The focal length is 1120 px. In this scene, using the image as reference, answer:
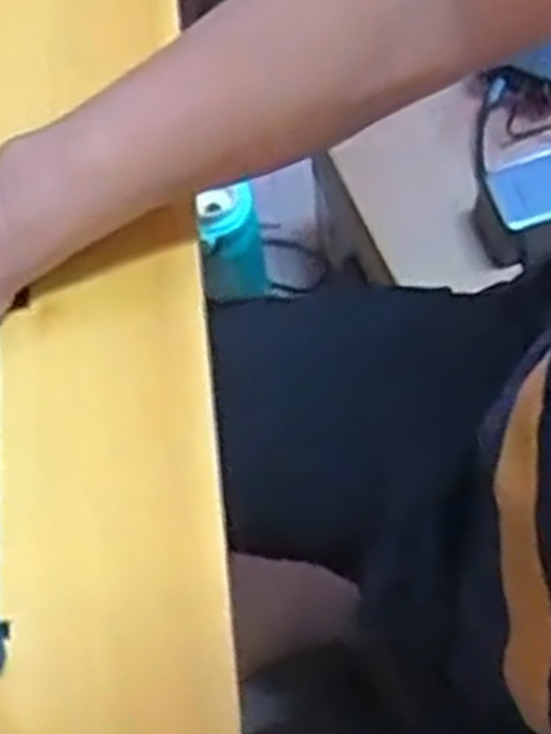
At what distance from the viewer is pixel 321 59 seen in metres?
0.473

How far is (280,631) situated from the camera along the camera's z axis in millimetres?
563

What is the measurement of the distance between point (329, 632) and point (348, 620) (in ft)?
0.040

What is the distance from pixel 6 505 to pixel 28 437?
0.119 feet

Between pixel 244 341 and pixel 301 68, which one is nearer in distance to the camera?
pixel 301 68

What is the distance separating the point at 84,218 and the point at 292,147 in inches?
3.83

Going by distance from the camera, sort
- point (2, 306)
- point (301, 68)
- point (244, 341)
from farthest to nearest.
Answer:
point (244, 341) → point (2, 306) → point (301, 68)

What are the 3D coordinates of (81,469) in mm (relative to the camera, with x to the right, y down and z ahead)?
(-95, 50, 550)

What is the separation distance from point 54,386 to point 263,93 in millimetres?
177

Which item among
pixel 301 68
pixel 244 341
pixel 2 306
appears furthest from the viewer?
pixel 244 341

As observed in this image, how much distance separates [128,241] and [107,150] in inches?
2.19

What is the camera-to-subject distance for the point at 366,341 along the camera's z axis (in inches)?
24.82

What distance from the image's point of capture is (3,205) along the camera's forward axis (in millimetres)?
501

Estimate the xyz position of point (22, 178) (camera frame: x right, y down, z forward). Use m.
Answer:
(-0.110, -0.082, 0.503)

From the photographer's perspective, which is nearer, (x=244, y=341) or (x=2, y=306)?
(x=2, y=306)

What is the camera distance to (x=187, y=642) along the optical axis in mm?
522

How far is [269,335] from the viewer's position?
2.063ft

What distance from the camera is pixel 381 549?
0.576 meters

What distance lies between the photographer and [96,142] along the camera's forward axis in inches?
19.53

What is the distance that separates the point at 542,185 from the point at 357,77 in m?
0.355

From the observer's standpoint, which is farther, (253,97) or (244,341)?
(244,341)

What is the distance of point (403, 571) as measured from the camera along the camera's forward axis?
0.565 meters

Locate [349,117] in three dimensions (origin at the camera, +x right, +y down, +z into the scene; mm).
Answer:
(32, -107, 494)
